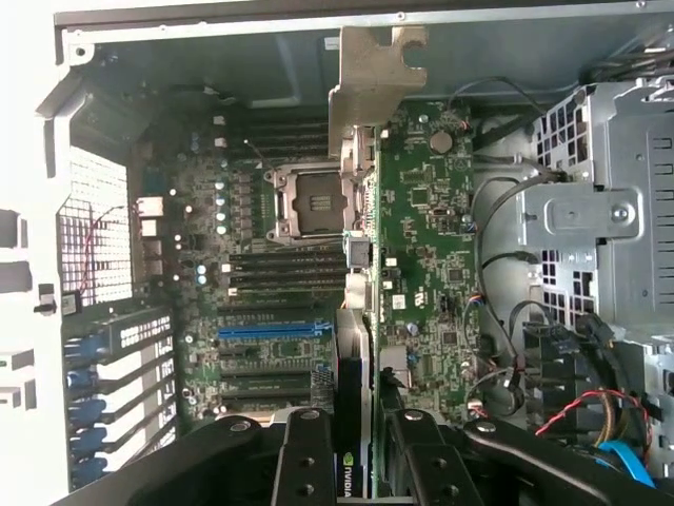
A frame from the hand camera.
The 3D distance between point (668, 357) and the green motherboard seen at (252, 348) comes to 32.5 cm.
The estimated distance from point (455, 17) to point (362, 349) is 20.6 cm.
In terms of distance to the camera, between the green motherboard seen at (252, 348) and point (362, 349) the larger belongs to the green motherboard seen at (252, 348).
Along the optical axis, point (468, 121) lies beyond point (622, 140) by 8.1 cm.
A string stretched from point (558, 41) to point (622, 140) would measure 8.9 cm.
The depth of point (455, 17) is 23.8 cm.
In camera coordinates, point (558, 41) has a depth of 27.6 cm.
